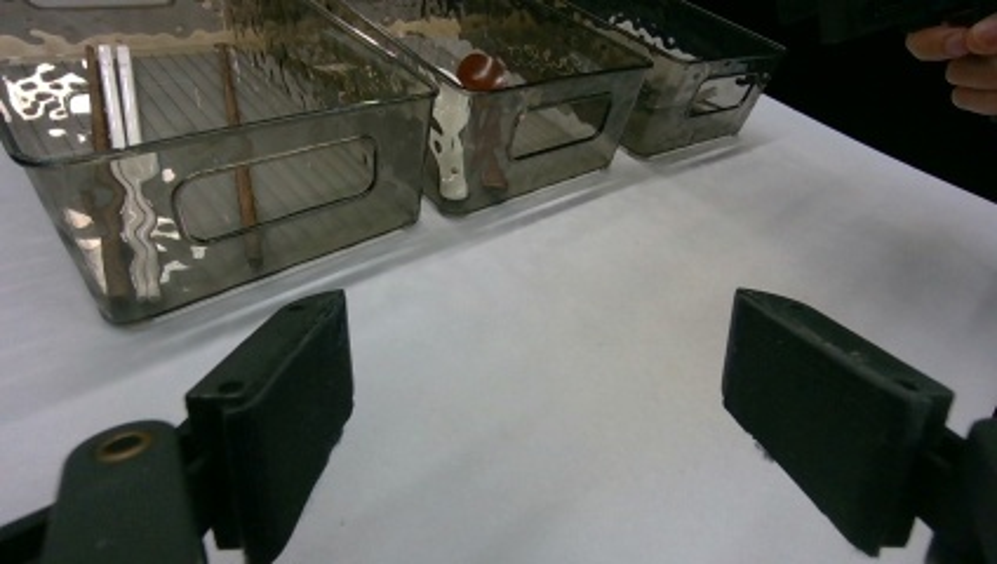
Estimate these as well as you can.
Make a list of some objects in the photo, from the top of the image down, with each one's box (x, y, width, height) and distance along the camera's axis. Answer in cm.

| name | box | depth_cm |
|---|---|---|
| clear gray plastic bin | [0, 0, 435, 322] | 17.1 |
| clear gray plastic bin | [317, 0, 332, 214] | 30.7 |
| clear gray plastic bin | [548, 0, 237, 157] | 36.8 |
| brown stick | [216, 45, 47, 221] | 25.9 |
| brown stick | [85, 45, 47, 253] | 18.6 |
| white stick | [96, 45, 31, 103] | 34.3 |
| white stick | [118, 45, 23, 101] | 33.9 |
| brown ball | [456, 52, 50, 40] | 40.1 |

